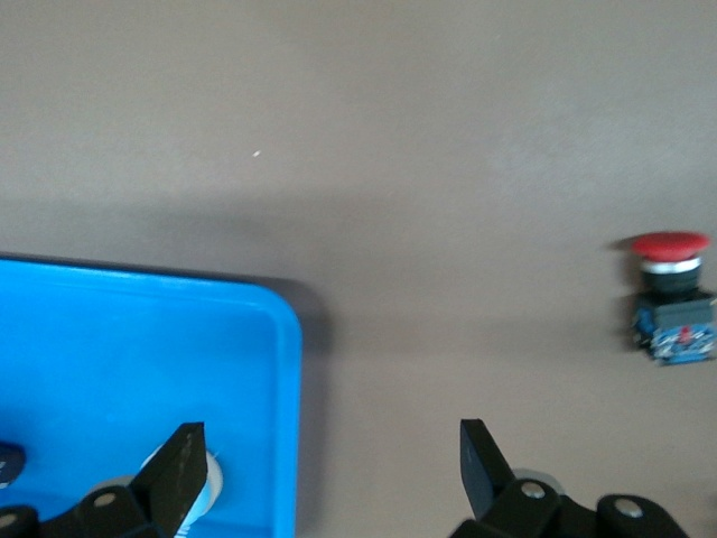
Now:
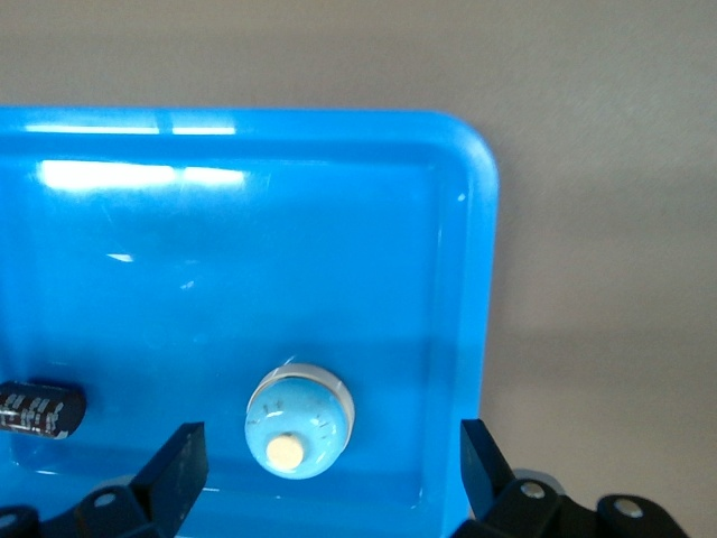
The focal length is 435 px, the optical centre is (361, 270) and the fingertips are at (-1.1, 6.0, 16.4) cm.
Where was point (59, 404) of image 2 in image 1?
[2, 462]
